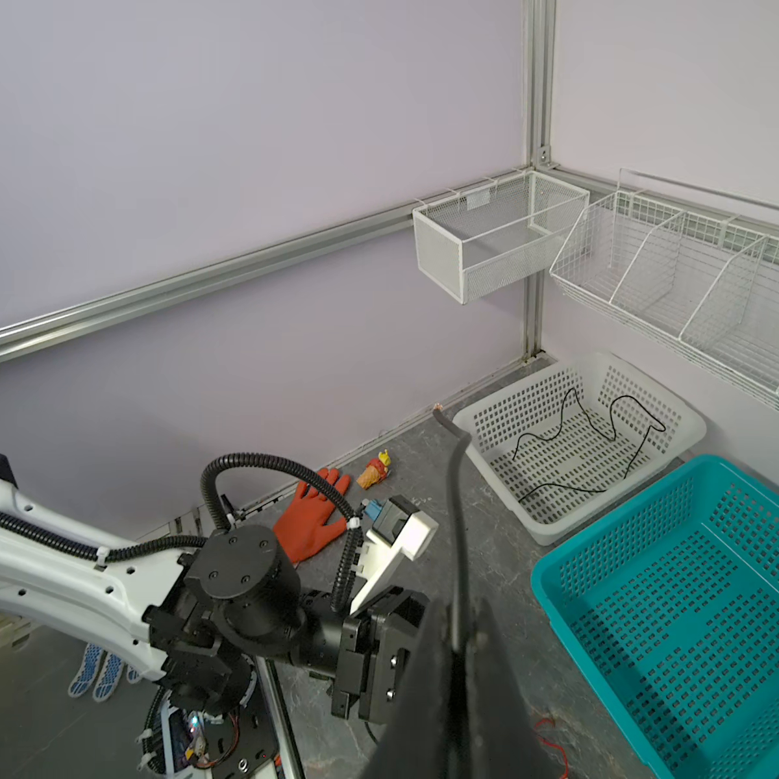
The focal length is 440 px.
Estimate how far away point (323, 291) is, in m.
0.72
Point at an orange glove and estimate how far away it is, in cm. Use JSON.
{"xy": [302, 531], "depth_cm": 71.5}
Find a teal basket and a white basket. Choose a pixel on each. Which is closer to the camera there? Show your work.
Teal basket: at (727, 623), depth ~ 57.4 cm
White basket: at (532, 206), depth ~ 84.6 cm
Comparison: 57.4 < 84.6
Closer: teal basket
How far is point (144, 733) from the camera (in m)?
0.54
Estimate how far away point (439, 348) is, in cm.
92.5
